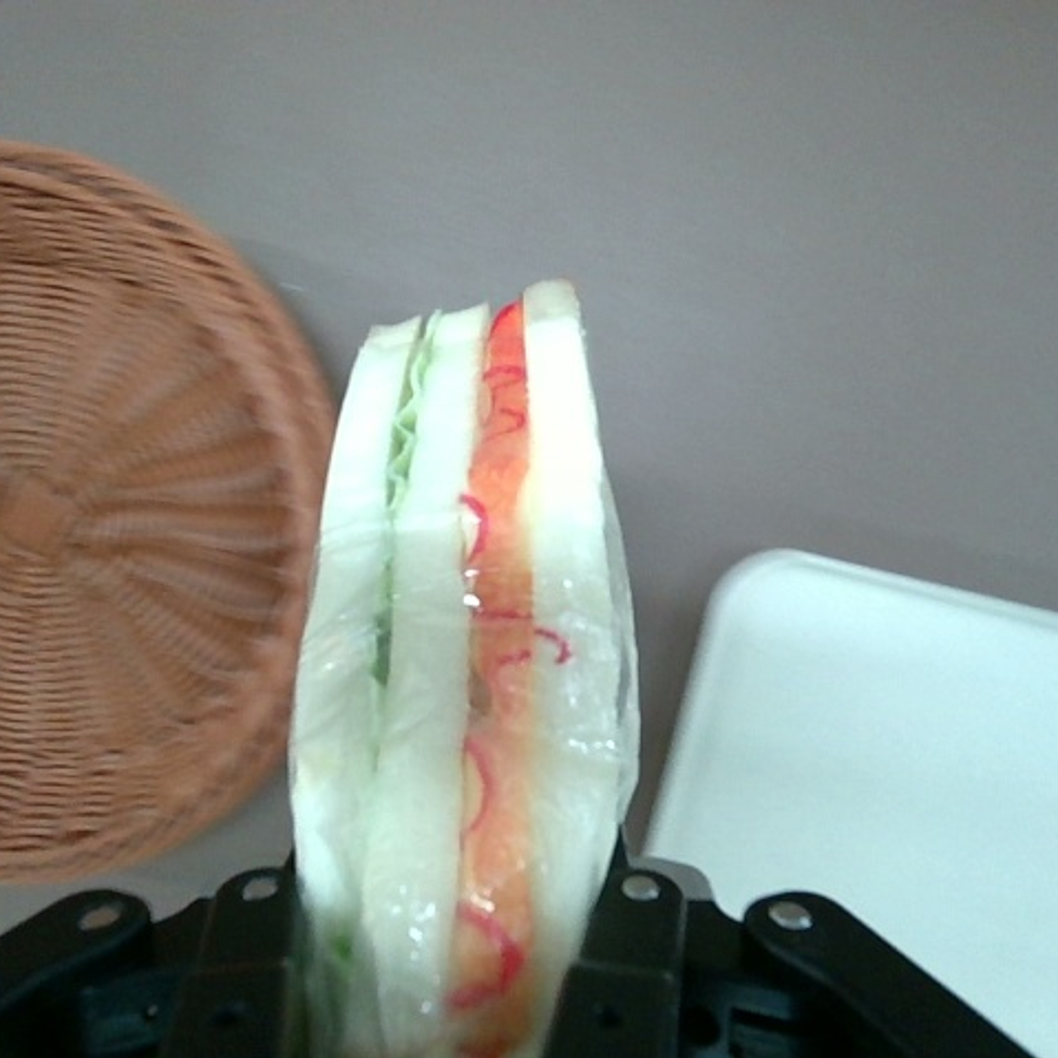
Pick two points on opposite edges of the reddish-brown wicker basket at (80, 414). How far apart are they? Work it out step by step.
Real size: about 27.9 cm
Edges: (80, 157), (80, 873)
Size in the image = 873 - 157 = 716 px
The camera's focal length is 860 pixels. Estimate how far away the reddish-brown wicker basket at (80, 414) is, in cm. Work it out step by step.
Distance = focal length * real size / size in the image = 860 * 27.9 / 716 = 33.5 cm
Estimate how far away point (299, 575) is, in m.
0.36
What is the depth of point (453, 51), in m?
0.36
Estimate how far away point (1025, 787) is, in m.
0.39
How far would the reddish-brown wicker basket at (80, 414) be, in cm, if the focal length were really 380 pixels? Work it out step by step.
Distance = focal length * real size / size in the image = 380 * 27.9 / 716 = 14.8 cm
